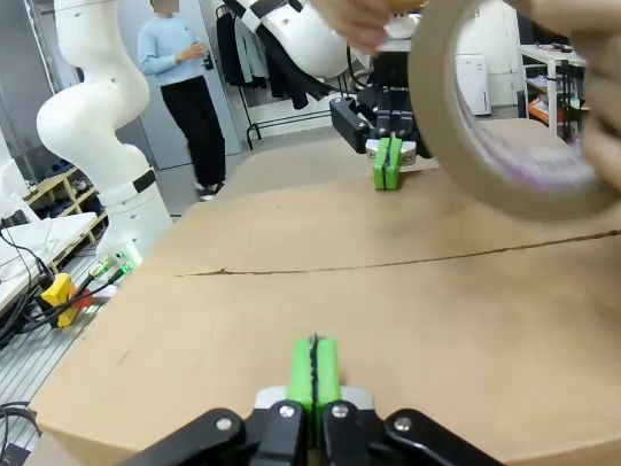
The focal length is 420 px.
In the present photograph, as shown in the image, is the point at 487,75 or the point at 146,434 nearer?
the point at 146,434

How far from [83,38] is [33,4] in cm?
316.5

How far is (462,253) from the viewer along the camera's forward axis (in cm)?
21.9

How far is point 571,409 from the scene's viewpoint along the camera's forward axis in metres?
0.12

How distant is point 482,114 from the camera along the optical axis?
338.3cm

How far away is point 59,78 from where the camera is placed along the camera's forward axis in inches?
114.99

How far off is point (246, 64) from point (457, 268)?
12.157 ft

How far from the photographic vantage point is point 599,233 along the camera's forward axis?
201mm

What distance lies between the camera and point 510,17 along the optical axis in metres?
3.10

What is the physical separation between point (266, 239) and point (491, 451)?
201mm

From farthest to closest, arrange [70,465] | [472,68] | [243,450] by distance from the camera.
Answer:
[472,68] > [70,465] > [243,450]

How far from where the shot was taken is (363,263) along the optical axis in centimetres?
23.1

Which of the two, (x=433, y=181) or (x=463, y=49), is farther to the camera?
(x=463, y=49)

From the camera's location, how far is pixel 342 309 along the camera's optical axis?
7.94 inches

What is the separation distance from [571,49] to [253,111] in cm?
297.0

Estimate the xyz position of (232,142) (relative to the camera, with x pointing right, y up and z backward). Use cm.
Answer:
(-76.3, 89.3, -393.4)

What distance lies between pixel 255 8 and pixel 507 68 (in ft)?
12.03

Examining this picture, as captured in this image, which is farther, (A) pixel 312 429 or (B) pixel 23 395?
(B) pixel 23 395

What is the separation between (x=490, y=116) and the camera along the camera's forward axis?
3391 mm

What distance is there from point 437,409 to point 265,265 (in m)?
0.14

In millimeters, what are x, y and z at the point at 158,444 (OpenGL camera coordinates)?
(-40, -57, -95)

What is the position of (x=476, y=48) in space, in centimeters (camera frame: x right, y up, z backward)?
(154.6, 170.5, -332.1)

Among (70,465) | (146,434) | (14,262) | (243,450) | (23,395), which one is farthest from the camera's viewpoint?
(14,262)
